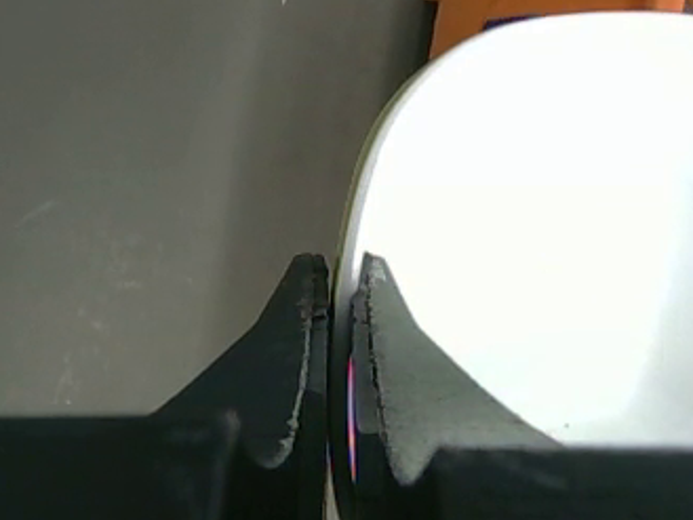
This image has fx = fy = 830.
Who is nearer to the camera, the surface at x=515, y=217 or the surface at x=321, y=70? Reply in plain English.
The surface at x=515, y=217, I think.
Who is nearer to the camera, the surface at x=654, y=253 or the surface at x=428, y=49? Reply in plain English.
The surface at x=654, y=253, I think.
Who is nearer to the camera, the surface at x=567, y=57 or the surface at x=533, y=251? Reply in plain English.
The surface at x=567, y=57, I think.
Work out how far the surface at x=592, y=213 is from the camera's viewpoint. Reply in plain English.
Depth: 16.1 cm.
how far away is the surface at x=321, y=70 from the surface at x=428, y=49
Reply in plain English.
Estimated: 7.4 cm.
Find the real distance, not the image one, between the surface at x=533, y=251 and the surface at x=592, y=213. Reply in plain English.
Looks like 1.4 cm.
